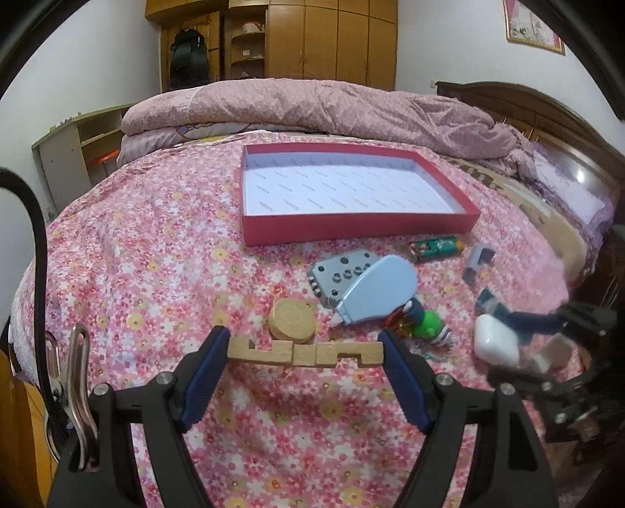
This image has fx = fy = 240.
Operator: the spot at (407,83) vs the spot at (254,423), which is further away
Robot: the spot at (407,83)
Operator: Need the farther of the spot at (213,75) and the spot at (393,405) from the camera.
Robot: the spot at (213,75)
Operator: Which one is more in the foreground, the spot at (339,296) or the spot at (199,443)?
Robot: the spot at (199,443)
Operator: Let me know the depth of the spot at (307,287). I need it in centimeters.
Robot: 18.4 cm
